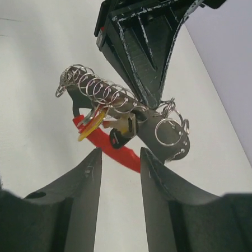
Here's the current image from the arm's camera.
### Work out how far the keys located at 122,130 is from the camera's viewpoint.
19.9 cm

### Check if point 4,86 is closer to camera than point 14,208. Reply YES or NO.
NO

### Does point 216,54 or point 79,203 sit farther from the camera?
point 216,54

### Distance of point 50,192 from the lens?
7.4 cm

